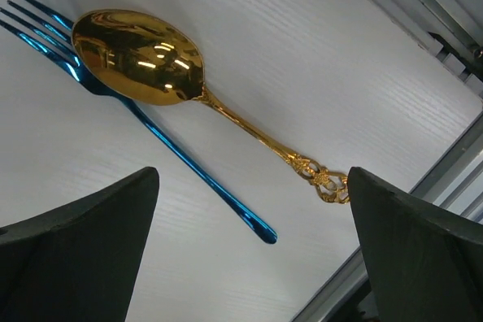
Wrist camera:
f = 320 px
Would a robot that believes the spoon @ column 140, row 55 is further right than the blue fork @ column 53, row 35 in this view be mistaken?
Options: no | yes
no
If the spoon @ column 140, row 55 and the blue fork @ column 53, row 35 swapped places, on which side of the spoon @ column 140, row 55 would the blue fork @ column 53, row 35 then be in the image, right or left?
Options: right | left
right
